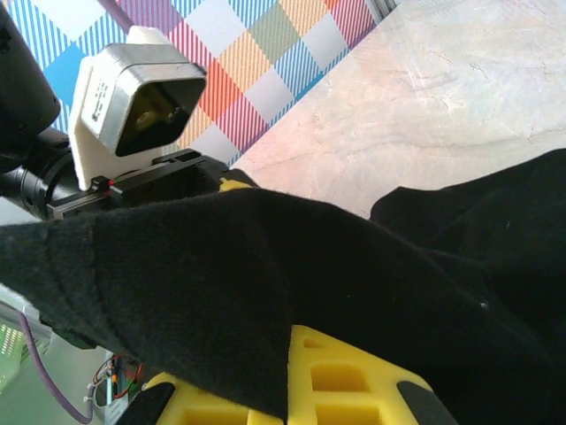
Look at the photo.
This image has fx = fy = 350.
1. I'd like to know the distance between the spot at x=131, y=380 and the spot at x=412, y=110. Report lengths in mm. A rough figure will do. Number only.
511
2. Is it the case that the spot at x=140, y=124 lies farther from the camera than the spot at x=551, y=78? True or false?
False.
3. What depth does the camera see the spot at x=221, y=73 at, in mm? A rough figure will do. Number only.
699
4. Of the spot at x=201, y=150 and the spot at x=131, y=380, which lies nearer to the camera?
spot at x=131, y=380
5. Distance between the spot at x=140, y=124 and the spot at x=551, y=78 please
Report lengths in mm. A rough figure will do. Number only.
411
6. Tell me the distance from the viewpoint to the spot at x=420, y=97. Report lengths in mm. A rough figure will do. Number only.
471
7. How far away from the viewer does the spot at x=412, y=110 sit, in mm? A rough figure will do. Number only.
465
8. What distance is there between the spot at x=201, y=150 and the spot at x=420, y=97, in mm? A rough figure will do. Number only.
448
